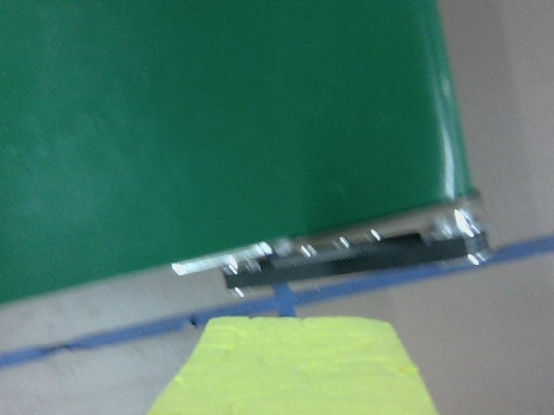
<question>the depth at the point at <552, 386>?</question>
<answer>~28.4 cm.</answer>
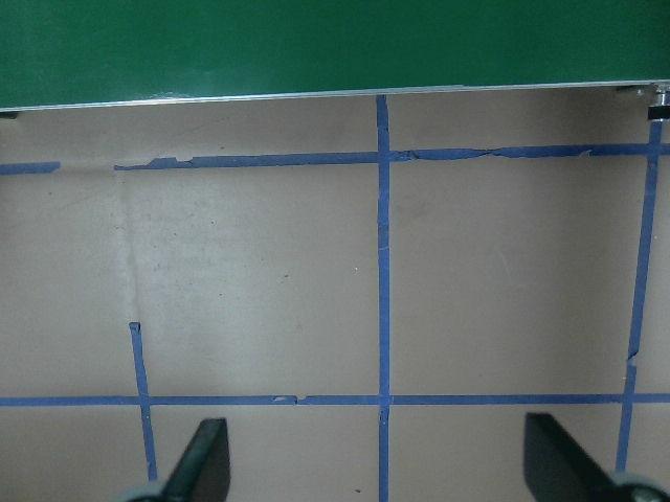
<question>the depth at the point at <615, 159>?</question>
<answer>~43.6 cm.</answer>
